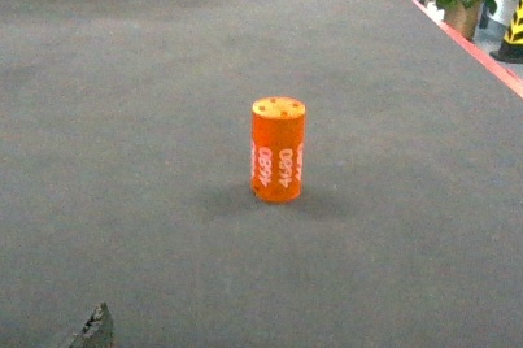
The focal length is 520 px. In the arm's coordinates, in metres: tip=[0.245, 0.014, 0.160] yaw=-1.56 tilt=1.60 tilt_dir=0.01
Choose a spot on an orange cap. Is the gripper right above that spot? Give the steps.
Orange cap: at (278, 149)
Spot straight below the gripper: below the image
Offset right in the image ≈ 0.008 m
Offset up in the image ≈ 0.328 m
Image right, in the arm's axes = (cos(yaw), sin(yaw)) = (cos(-1.56), sin(-1.56)) = (0.011, -1.000)
Image up, in the arm's axes = (-sin(yaw), cos(yaw)) = (1.000, 0.011)
Move = offset right × image right + offset up × image up = 0.008 × (0.011, -1.000) + 0.328 × (1.000, 0.011) = (0.328, -0.004) m
New position = tip + move = (0.245, 0.014) + (0.328, -0.004) = (0.573, 0.010) m
Length of the move = √(0.328² + (-0.004)²) = 0.328 m
Lined up (within 0.02 m)? 0.328 ≥ 0.02, so no
